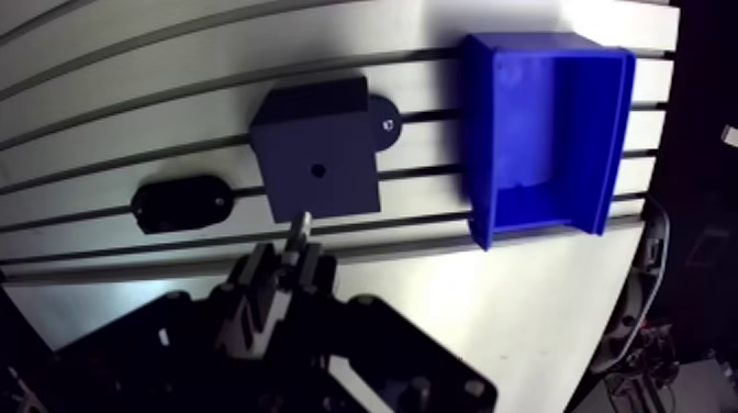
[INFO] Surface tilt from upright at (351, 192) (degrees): 88 degrees
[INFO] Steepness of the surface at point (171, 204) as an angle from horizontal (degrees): 33 degrees
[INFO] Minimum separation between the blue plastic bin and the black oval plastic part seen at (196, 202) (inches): 7.7 in
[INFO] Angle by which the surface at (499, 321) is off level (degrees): 0 degrees
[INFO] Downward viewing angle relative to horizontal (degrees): 57 degrees
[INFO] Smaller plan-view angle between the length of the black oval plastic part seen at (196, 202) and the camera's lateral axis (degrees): 3 degrees
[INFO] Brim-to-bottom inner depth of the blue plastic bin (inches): 2.8 in
